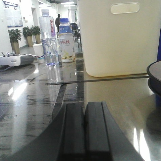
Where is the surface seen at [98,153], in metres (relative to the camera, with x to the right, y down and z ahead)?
(0.007, 0.030, 0.070)

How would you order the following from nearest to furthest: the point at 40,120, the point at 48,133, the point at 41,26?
the point at 48,133, the point at 40,120, the point at 41,26

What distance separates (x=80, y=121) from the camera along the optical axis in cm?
9.1

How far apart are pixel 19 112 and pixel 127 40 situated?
0.333 m

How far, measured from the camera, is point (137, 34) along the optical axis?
0.457 meters

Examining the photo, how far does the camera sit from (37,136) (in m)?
0.269

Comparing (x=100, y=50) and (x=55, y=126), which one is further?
(x=100, y=50)

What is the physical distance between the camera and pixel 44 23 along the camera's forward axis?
65.1 centimetres

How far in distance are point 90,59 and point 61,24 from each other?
29.0 cm

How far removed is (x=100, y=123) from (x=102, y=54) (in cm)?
40.6

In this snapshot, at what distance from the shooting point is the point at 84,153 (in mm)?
72

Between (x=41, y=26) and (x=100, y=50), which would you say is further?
(x=41, y=26)

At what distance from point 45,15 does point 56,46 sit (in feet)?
0.429

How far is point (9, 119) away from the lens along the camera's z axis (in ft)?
1.066

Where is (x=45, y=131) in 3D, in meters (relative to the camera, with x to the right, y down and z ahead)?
(-0.017, 0.025, 0.083)

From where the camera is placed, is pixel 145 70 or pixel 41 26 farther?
pixel 41 26

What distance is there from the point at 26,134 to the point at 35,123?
2.9 centimetres

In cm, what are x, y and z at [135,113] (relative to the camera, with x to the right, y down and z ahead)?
(10.1, 6.1, 30.7)

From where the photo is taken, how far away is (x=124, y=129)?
26.7 cm

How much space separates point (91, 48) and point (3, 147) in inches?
12.95

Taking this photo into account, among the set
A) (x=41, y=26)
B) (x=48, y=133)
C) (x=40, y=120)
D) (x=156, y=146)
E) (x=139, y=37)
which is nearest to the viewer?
(x=48, y=133)

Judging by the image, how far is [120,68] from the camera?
19.51 inches

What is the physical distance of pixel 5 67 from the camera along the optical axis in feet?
2.290
